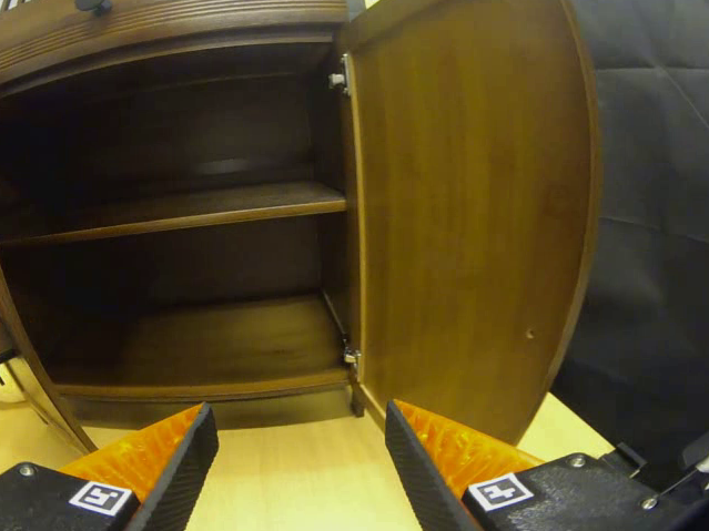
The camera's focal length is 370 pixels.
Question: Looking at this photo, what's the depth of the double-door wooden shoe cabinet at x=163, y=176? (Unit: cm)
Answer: About 59.1 centimeters from the camera.

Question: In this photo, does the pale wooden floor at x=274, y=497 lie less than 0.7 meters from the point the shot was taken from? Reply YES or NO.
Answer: YES

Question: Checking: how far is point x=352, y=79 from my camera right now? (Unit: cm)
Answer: The camera is 31.1 centimeters from point x=352, y=79.

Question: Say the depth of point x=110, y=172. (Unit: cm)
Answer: Its depth is about 55.0 centimeters.

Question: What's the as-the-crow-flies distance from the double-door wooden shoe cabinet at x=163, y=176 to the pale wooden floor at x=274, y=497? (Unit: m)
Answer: About 0.649 meters, straight-line.

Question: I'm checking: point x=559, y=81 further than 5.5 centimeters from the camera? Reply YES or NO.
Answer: YES

